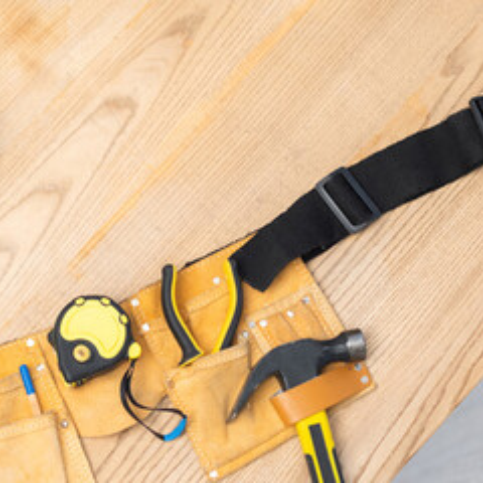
The actual distance between the hammer claw head at pixel 298,363 and the black webbing strap at pixel 381,188 is close to 16.8 centimetres.
Straight-line distance, the surface at 409,325 to the surface at 331,266: 7.9 centimetres.
The hammer claw head at pixel 298,363 sits 94.6 centimetres from the camera.
Measured in 3D, the distance from the surface at 157,61 to the surface at 375,83 is 19.0 centimetres.
The camera sees the black webbing strap at pixel 381,188 at a depth of 98.9 centimetres.
The z-distance from the camera to the surface at 409,325 is 96.8 centimetres.
Along the camera's viewing axis, the surface at 157,61 is 103.5 centimetres out.
